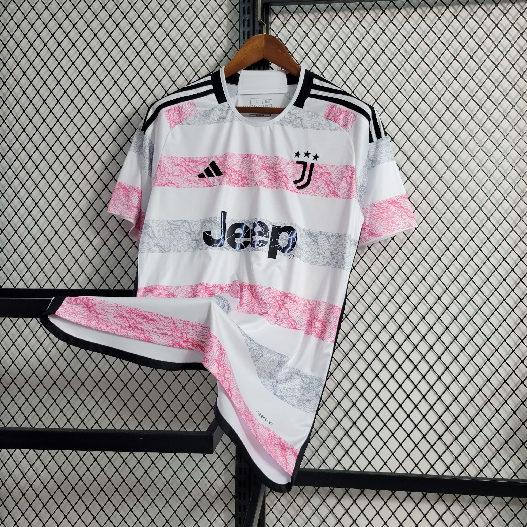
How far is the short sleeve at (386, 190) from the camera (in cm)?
105.0
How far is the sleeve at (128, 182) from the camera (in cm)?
109.0
